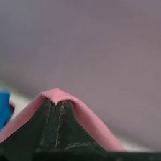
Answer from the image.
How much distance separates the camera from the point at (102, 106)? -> 0.804 meters.
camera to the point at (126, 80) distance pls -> 0.727 meters.
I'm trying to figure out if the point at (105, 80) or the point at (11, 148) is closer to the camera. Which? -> The point at (11, 148).
